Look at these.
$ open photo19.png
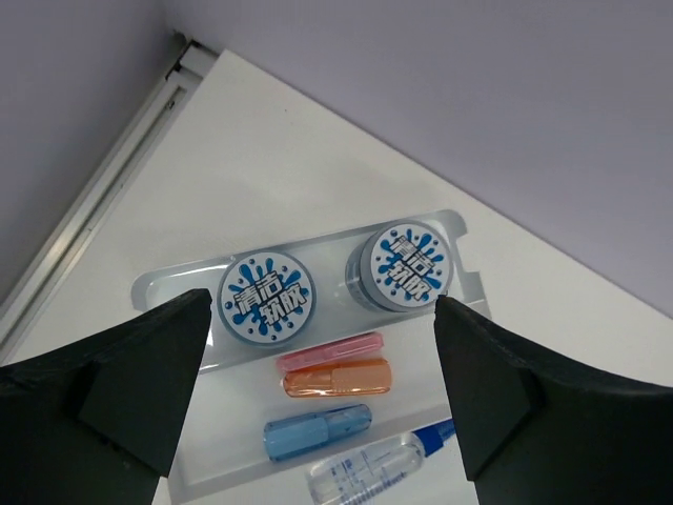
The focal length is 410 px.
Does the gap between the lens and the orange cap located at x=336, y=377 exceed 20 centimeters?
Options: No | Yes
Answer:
Yes
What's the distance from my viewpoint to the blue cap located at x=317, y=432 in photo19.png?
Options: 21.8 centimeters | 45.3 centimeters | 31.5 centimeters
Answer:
31.5 centimeters
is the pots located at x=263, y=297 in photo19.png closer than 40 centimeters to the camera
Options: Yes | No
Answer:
Yes
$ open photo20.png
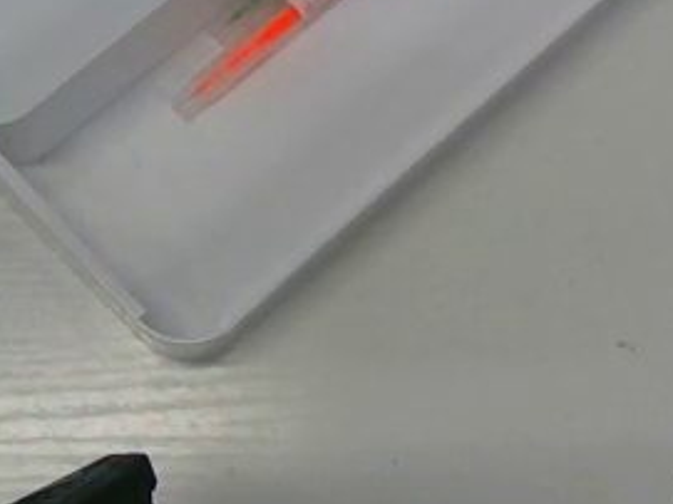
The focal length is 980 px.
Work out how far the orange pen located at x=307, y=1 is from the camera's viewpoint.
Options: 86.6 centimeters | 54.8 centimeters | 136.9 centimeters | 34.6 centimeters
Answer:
34.6 centimeters
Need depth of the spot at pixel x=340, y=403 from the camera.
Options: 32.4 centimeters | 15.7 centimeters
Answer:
32.4 centimeters
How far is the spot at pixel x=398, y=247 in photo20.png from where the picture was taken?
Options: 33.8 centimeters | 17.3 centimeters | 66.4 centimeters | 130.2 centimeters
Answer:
33.8 centimeters
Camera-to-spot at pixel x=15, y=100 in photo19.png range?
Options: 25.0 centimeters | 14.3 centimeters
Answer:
25.0 centimeters
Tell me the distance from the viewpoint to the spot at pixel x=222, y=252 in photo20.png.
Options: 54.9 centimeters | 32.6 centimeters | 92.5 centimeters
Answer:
32.6 centimeters
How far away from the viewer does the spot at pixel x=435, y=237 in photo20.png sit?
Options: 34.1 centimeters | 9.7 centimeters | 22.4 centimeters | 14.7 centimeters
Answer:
34.1 centimeters
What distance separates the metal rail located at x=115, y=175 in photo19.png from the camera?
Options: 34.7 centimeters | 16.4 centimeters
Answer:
34.7 centimeters
